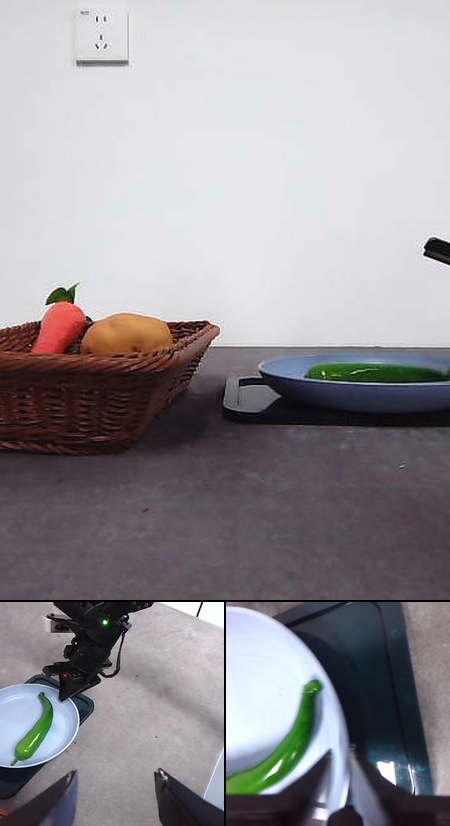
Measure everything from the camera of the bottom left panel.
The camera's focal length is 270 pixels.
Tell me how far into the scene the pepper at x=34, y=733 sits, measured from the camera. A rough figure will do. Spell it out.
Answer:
fifty centimetres
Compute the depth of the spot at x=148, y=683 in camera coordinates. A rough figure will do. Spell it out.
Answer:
sixty-five centimetres
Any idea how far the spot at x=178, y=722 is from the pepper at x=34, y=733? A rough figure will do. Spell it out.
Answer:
thirty centimetres
